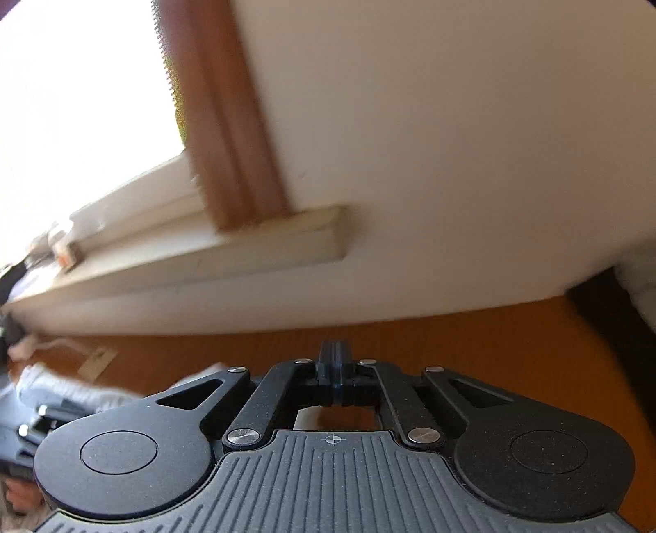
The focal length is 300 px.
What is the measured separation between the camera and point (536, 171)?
0.19m

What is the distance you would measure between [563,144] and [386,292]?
0.658 feet

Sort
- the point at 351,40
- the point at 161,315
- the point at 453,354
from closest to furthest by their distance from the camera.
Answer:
1. the point at 351,40
2. the point at 453,354
3. the point at 161,315

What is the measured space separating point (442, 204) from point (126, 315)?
1.254 ft

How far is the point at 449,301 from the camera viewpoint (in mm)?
246

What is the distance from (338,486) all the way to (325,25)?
232 millimetres

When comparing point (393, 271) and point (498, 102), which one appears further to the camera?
point (393, 271)

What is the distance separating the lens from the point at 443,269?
232 millimetres

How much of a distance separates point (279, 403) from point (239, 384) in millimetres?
15

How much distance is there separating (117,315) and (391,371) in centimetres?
39.3

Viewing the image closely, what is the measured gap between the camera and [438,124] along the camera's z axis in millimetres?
179

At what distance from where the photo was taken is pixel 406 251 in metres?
0.23

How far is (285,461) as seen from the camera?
51 mm

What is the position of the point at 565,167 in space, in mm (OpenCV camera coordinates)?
(193, -92, 188)

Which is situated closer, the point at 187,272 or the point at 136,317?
the point at 187,272

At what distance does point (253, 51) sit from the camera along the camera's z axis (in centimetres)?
17.0

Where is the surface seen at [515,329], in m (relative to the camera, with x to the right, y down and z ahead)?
(0.148, 0.042, 0.215)

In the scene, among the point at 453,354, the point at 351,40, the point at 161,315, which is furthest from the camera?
the point at 161,315

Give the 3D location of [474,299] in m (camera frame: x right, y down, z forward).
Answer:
(0.121, 0.019, 0.243)

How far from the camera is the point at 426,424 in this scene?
0.06 m

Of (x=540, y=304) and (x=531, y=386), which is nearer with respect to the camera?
(x=531, y=386)

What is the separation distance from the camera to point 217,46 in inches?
6.63

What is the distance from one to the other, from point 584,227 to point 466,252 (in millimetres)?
126
